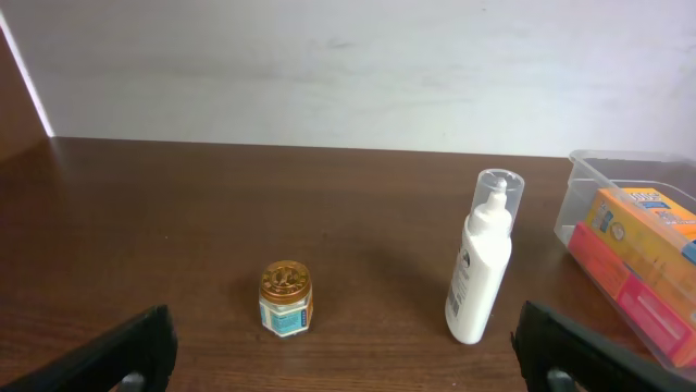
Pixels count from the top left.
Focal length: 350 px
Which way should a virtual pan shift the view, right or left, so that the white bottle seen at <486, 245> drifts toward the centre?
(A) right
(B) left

A

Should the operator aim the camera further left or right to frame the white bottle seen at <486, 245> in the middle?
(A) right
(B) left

A

